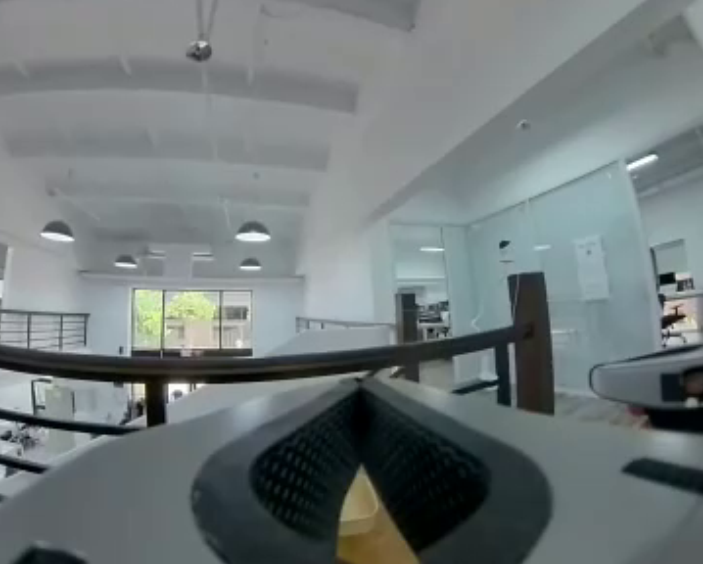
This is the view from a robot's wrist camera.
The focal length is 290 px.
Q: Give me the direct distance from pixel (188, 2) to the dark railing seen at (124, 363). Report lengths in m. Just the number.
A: 3.26
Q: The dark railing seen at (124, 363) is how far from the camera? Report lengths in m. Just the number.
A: 0.82
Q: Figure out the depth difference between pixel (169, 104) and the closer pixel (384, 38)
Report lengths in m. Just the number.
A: 0.89
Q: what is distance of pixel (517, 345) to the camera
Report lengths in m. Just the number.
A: 1.51
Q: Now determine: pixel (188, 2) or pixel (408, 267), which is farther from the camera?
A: pixel (408, 267)
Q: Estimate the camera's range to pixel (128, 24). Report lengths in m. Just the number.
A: 1.97
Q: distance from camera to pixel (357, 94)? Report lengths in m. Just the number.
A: 3.58
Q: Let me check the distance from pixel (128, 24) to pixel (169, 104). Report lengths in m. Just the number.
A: 1.43
